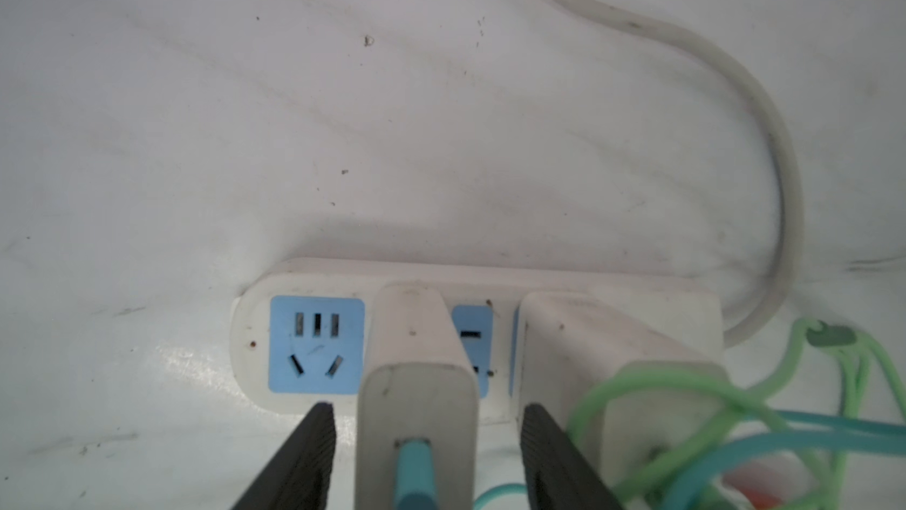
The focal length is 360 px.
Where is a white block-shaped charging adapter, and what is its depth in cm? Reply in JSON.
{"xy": [420, 393], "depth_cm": 7.5}
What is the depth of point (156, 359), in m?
0.154
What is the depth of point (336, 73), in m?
0.151
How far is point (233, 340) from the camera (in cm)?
12.7
